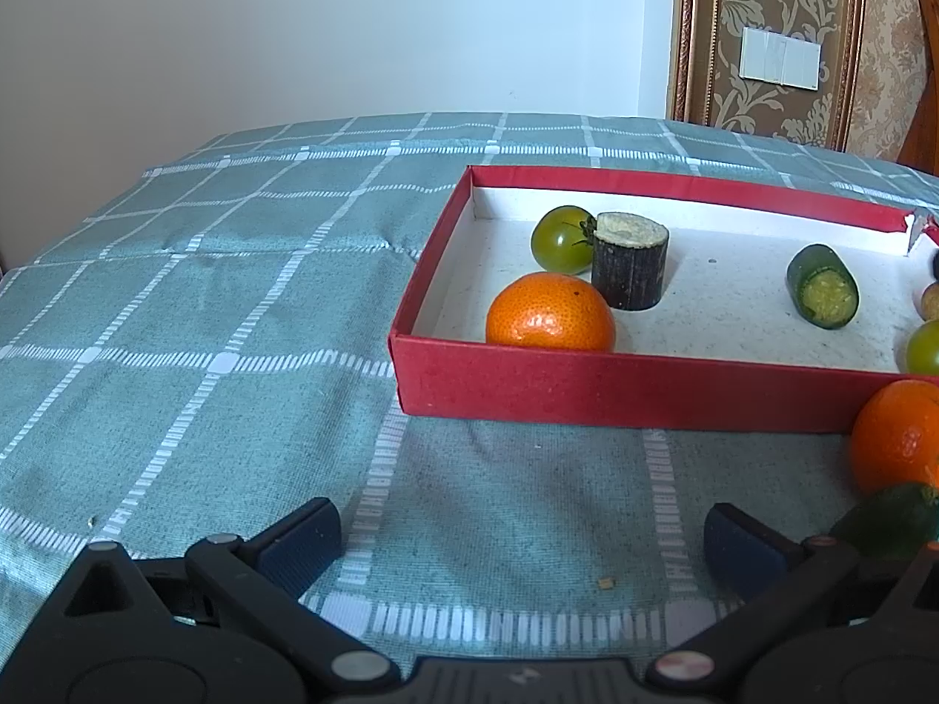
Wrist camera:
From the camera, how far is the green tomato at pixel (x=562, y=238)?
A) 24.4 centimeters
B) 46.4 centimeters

A

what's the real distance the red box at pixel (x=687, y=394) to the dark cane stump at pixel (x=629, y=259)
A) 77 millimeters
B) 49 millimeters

A

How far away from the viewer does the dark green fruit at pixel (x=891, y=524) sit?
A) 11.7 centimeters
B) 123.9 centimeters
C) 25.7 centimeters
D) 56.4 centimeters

A

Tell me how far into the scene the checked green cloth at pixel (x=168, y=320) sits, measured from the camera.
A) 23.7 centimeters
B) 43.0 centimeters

A

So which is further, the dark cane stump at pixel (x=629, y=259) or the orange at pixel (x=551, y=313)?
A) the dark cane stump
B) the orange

A

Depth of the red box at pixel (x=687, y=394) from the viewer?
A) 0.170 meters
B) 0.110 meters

A

